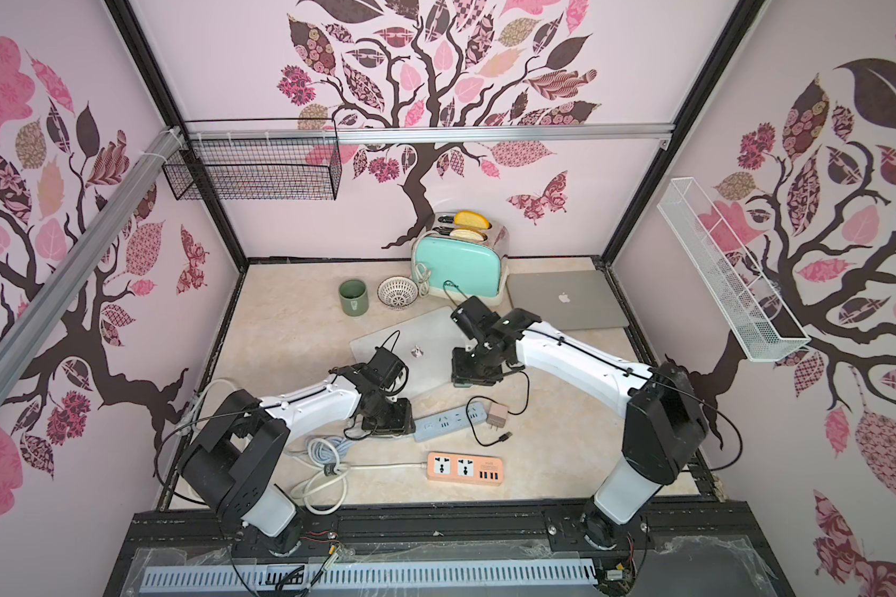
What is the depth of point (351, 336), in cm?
105.6
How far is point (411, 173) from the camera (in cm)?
105.2
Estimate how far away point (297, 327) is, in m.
1.077
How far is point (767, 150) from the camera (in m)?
0.725
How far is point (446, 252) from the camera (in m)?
1.027
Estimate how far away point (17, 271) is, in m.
0.557
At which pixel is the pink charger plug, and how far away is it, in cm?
(496, 414), 88.9 cm
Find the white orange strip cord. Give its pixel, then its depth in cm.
(396, 465), 83.7 cm
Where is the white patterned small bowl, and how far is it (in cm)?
(396, 291), 113.2 cm
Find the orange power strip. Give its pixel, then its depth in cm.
(449, 467), 80.7 cm
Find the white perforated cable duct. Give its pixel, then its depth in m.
(572, 569), 0.717 m
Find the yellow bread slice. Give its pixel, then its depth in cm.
(466, 218), 106.5 cm
